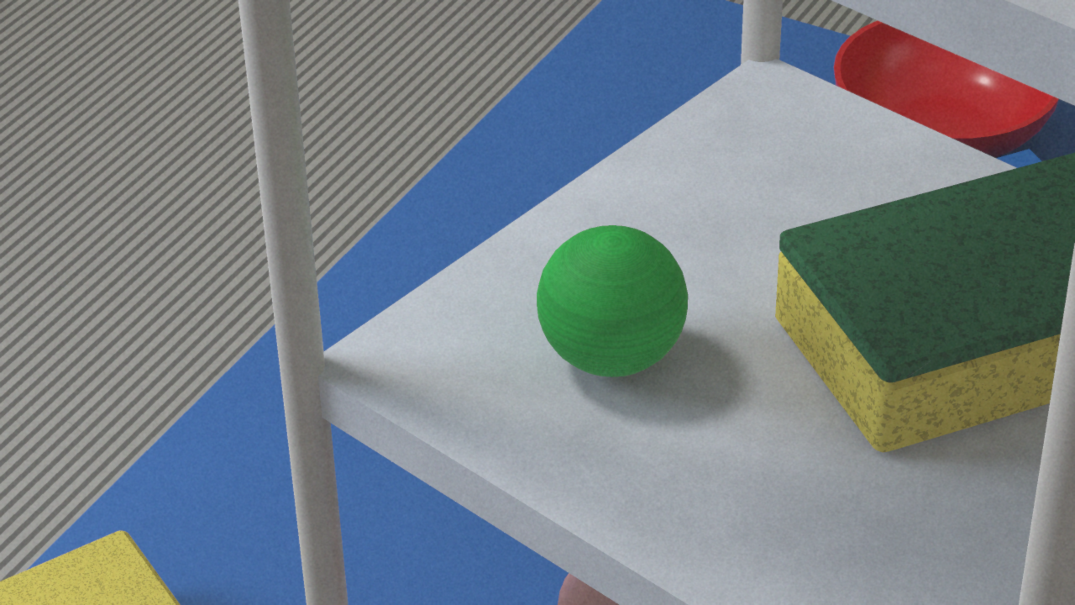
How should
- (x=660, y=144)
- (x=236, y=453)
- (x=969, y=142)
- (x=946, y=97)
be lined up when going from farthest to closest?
(x=946, y=97)
(x=969, y=142)
(x=236, y=453)
(x=660, y=144)

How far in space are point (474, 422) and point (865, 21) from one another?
184.5cm

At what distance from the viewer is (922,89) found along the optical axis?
1194mm

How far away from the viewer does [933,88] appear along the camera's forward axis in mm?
1194

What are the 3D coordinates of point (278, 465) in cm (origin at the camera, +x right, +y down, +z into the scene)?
(-10.7, 6.7, 100.1)

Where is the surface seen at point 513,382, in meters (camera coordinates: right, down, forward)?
(-0.007, 0.023, 0.693)

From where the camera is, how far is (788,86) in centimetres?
80.6

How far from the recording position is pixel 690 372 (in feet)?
2.281

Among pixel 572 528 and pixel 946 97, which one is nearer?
pixel 572 528

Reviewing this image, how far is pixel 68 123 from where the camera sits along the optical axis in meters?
2.350

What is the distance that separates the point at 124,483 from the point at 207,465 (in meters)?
0.035

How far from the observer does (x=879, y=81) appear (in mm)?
1189

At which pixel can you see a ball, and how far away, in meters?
(612,301), 0.666 meters

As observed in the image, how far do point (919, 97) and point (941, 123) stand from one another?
0.93 inches

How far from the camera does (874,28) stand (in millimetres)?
1185

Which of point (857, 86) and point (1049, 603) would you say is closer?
point (1049, 603)

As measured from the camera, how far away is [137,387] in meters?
2.050

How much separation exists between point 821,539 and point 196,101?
1799 millimetres
